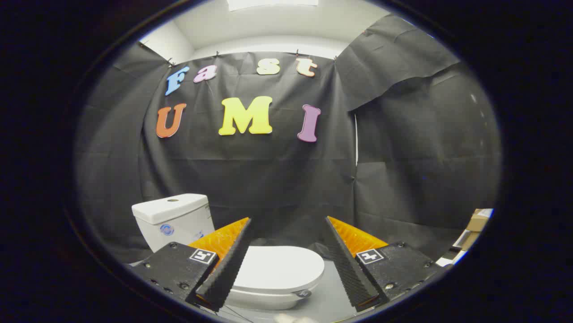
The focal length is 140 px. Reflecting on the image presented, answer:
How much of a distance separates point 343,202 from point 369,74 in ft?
3.517

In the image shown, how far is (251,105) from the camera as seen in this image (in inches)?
38.23

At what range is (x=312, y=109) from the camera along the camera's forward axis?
1020 mm

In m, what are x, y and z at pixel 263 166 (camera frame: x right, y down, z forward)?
(-0.190, 0.024, 1.019)

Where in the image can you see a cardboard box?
(479,220)

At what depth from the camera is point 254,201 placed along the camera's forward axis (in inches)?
40.24

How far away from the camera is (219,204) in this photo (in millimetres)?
976

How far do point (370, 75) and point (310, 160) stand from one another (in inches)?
32.85

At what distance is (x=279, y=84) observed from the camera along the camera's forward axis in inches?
39.27

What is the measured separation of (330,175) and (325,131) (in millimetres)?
382

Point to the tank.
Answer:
[172,220]

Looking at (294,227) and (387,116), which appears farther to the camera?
(294,227)

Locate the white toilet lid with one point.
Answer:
(280, 267)

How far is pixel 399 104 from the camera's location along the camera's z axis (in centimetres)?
51.9

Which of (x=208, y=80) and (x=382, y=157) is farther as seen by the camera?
(x=208, y=80)

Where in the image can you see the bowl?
(264,298)

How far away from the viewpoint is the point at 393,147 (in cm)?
62.3

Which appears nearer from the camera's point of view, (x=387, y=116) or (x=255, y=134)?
(x=387, y=116)

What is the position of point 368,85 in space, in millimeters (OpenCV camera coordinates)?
(496, -569, 687)

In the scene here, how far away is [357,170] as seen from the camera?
0.934 m

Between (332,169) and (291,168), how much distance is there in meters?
0.311
